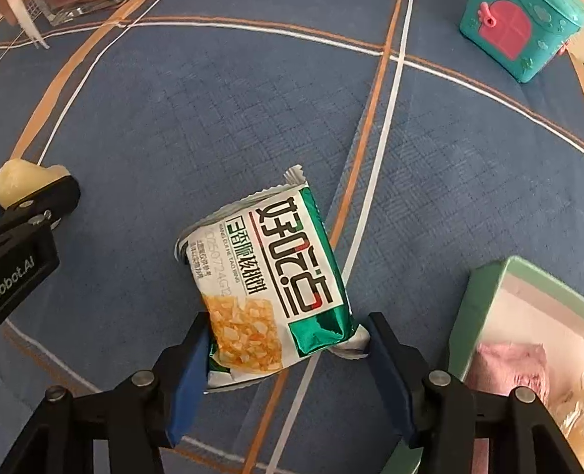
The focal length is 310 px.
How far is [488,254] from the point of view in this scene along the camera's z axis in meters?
0.13

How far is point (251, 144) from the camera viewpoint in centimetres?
14.5

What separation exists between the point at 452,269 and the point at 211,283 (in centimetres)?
10.6

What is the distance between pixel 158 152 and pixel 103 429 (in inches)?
5.13

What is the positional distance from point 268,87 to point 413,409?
15.9 centimetres

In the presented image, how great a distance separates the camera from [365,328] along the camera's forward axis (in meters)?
0.11

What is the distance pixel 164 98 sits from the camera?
0.15 m

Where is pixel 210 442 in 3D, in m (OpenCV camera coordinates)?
(-0.036, 0.090, 0.111)

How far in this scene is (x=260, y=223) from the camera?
108 millimetres

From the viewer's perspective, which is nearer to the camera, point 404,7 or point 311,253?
point 311,253

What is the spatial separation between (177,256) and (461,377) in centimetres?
12.3

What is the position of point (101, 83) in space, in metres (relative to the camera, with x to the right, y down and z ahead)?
(-0.129, -0.105, 0.161)

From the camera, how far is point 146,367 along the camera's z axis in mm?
120

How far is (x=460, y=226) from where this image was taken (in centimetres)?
13.4

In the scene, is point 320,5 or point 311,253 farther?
point 320,5

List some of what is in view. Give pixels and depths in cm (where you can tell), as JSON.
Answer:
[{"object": "green-and-white snack packet", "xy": [272, 286], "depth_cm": 10.4}, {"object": "green box", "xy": [474, 296], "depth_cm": 11.4}, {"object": "jelly cup", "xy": [16, 179]}, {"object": "blue checked tablecloth", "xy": [214, 105], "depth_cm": 15.2}]

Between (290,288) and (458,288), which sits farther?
(458,288)

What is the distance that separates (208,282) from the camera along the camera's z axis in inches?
4.16
